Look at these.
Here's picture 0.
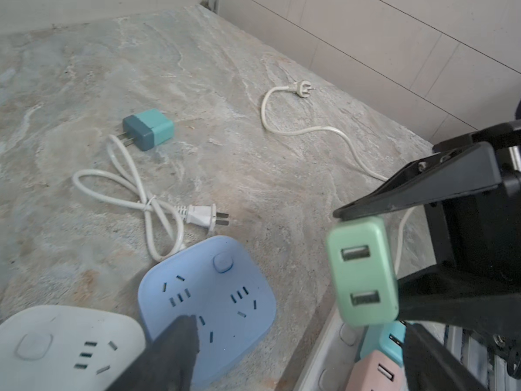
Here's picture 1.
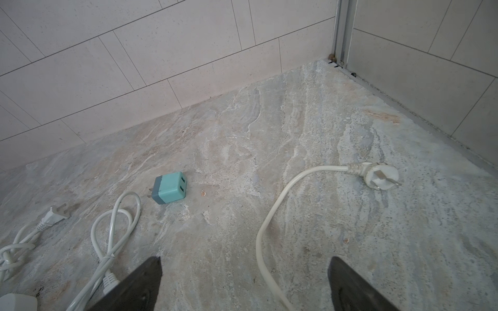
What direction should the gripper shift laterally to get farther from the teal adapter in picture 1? Right.
